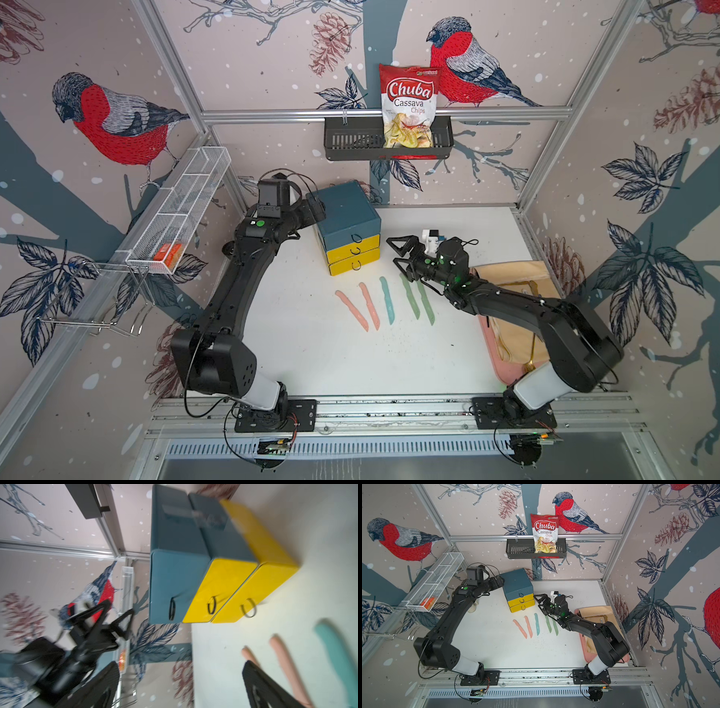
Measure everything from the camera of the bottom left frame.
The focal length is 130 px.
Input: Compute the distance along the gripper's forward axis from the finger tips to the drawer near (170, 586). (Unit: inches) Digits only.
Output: 4
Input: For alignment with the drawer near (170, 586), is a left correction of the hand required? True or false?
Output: True
